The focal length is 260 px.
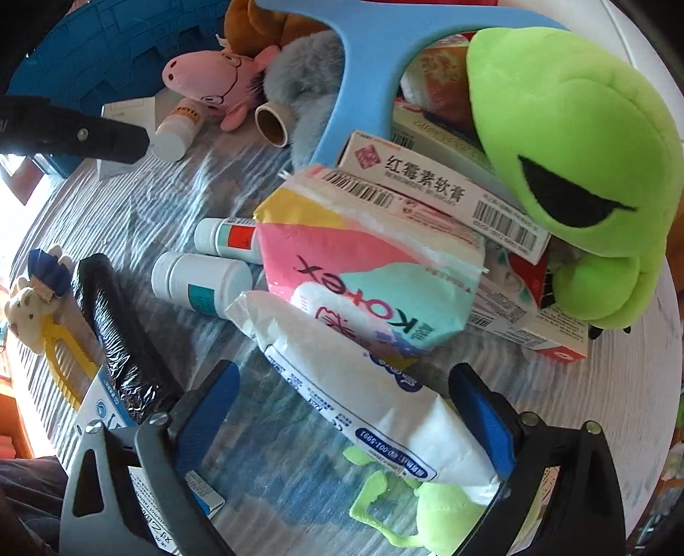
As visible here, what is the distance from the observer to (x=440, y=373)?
13.8 centimetres

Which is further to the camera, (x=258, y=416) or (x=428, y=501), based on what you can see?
(x=258, y=416)

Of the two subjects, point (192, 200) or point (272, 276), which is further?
point (192, 200)

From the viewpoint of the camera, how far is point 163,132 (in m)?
0.18

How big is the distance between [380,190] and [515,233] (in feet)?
0.20

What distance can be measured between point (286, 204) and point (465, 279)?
0.192ft

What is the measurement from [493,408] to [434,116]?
161 mm

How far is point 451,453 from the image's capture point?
0.06 m

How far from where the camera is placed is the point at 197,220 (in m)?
0.18

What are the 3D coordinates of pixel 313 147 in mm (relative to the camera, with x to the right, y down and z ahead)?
(-17, -87, 145)

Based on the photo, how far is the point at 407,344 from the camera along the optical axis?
0.08 metres

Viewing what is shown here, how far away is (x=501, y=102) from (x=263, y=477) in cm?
21.5

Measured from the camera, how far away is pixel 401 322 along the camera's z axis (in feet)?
0.25

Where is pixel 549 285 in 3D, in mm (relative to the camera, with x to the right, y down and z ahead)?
(130, -2, 126)

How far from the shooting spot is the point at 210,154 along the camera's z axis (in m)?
0.21

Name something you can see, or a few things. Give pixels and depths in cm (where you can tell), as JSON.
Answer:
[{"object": "Kotex pack", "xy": [367, 273], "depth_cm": 7.3}, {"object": "box", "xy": [129, 115]}, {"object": "white wipes pack", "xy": [363, 394], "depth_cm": 7.4}]

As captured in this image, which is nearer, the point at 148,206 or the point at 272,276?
the point at 272,276

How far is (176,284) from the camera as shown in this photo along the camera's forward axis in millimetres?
127
